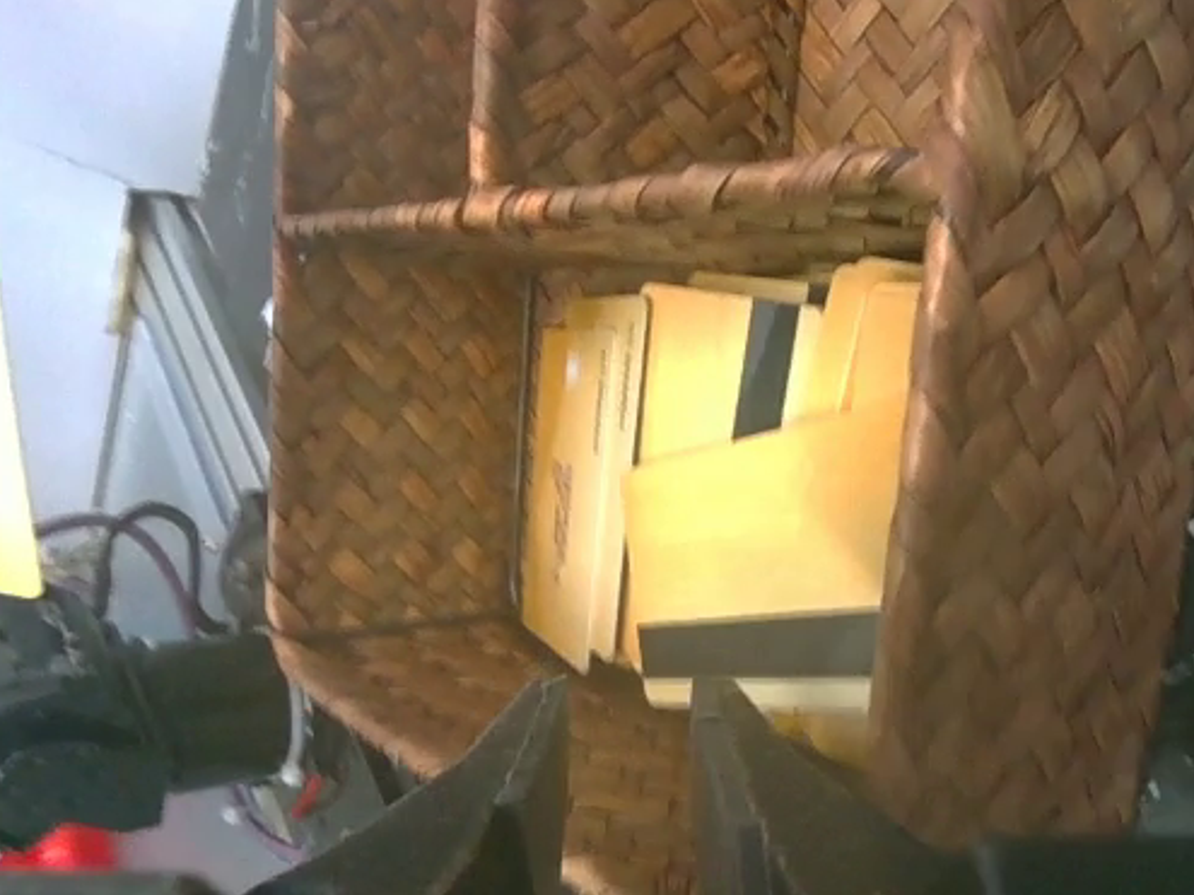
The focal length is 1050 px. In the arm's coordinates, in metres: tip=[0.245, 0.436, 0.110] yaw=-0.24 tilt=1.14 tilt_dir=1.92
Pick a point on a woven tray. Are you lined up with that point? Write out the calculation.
Woven tray: pixel (565, 131)
Spot straight below the gripper: (865, 653)
Offset right in the picture: about -0.032 m
Offset up in the picture: about 0.094 m
Picture right, in the arm's axes = (cos(yaw), sin(yaw)) = (cos(-0.24), sin(-0.24)) = (0.971, -0.238)
Picture up, in the arm's axes = (-sin(yaw), cos(yaw)) = (0.238, 0.971)
Move = offset right * picture right + offset up * picture up = -0.032 * (0.971, -0.238) + 0.094 * (0.238, 0.971) = (-0.009, 0.099) m
Goal = tip + move = (0.245, 0.436) + (-0.009, 0.099) = (0.236, 0.535) m
Length of the move = sqrt((-0.009)^2 + 0.099^2) = 0.099 m
Lined up (within 0.02 m)? 0.099 >= 0.02, so no
